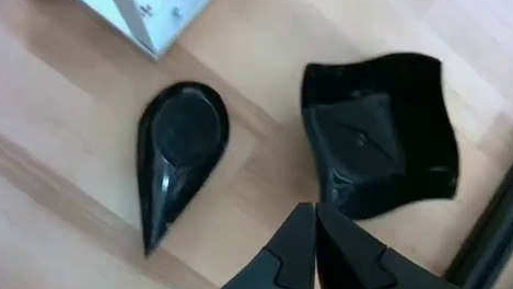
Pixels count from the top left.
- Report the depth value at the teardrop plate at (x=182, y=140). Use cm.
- 19.5 cm, roughly.
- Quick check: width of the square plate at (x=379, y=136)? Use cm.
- Roughly 8.3 cm.
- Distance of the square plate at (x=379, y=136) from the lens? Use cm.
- About 22.1 cm.
